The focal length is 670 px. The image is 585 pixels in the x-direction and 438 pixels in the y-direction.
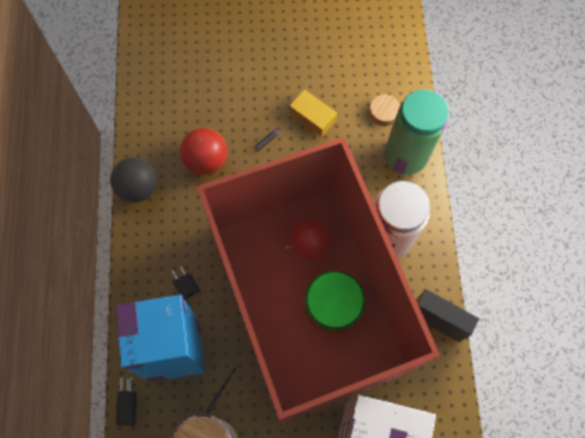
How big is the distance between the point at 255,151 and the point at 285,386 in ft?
1.181

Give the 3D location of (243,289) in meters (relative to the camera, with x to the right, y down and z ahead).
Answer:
(-0.071, 0.102, 0.971)

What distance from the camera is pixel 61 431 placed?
141.1 centimetres

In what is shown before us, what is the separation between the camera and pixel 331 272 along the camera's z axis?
3.099 feet

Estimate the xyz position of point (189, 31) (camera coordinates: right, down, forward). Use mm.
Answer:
(-170, -310, 1112)

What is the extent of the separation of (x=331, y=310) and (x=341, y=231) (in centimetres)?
13.2

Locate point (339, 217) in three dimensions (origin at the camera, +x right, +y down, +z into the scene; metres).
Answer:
(0.070, -0.002, 1.008)

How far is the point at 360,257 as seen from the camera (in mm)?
989

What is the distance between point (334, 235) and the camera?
3.276 ft

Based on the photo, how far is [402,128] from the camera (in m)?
0.913

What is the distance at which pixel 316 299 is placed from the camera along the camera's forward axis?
3.057 feet

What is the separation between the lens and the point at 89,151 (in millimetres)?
1737

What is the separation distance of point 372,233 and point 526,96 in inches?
49.72

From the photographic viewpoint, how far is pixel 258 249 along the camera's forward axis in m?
0.990

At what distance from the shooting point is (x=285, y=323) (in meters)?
0.956
